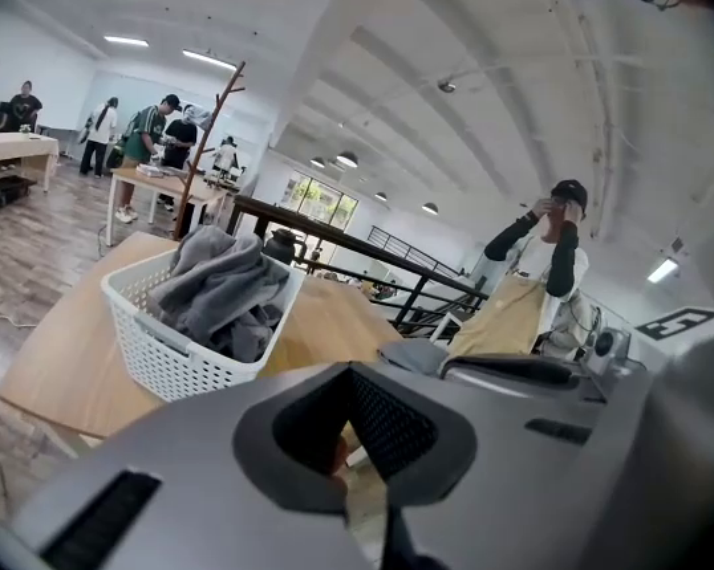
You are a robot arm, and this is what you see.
Query: dist the surface at 258,131 to the surface at 235,113, in m? Number only.
Result: 0.70
Query: Distance from camera to the surface at 235,113 minus distance to the surface at 186,133: what is it, in m? Number only.
Result: 1.08
Query: how far away is the surface at 366,226 from the camera in this shot
(Unit: m) Number only.
Result: 7.30
Query: Ranking the surface at 325,80 and the surface at 246,277 by distance from the camera, which comes out farther?
Result: surface at 325,80
